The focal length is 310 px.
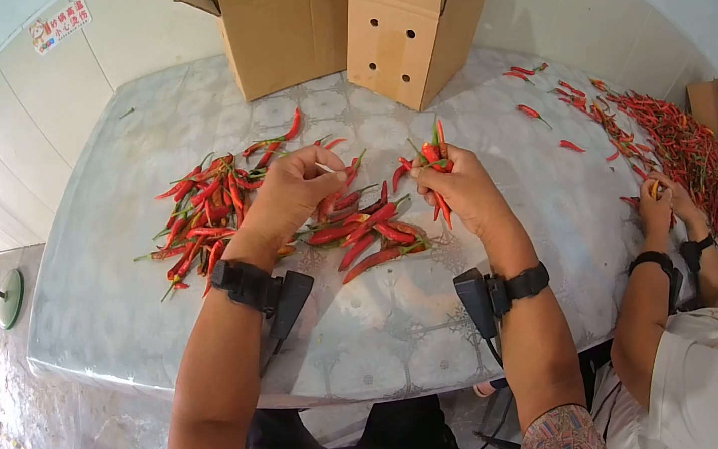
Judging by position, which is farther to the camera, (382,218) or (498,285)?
(382,218)

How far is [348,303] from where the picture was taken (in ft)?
1.089

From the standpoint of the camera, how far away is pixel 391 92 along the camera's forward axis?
491mm

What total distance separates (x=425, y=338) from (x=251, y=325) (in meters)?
0.183

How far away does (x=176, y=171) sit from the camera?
425 millimetres

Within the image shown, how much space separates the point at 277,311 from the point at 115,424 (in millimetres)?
1189

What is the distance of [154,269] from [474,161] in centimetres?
41.1

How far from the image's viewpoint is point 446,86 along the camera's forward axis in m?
0.540

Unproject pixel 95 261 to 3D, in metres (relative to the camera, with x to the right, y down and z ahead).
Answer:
(-0.401, 0.049, 0.340)

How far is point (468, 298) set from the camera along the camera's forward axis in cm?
28.3

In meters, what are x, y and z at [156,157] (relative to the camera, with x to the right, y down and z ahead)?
(-0.346, -0.121, 0.442)

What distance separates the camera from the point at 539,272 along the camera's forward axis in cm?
27.2

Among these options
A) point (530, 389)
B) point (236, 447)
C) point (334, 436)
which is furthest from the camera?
point (334, 436)

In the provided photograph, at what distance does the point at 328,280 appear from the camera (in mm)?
345

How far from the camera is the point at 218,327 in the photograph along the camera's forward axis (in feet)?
0.799

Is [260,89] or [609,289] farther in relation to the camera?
[260,89]

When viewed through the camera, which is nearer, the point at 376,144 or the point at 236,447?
the point at 236,447

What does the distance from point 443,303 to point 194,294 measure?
11.66 inches

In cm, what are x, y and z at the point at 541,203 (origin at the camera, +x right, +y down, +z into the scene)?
(27.9, -3.6, 41.2)

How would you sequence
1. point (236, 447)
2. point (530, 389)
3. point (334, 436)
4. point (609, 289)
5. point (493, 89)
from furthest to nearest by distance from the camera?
point (334, 436)
point (493, 89)
point (609, 289)
point (530, 389)
point (236, 447)

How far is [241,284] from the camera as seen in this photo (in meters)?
0.255

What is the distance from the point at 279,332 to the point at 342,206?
0.174 m

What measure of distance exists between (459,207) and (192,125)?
0.466 m
